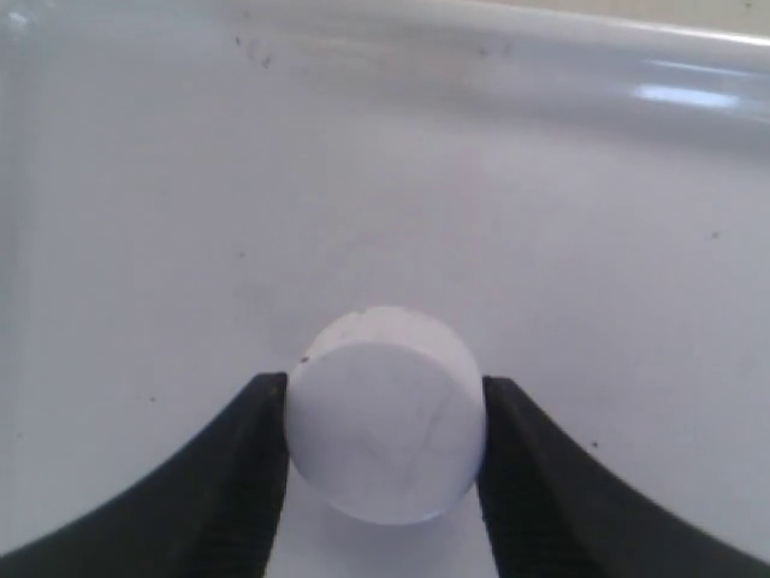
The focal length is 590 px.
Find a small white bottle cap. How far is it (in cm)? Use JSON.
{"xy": [385, 431], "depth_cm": 10.1}
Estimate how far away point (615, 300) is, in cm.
13.0
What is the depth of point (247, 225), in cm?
14.1
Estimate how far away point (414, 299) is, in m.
0.136
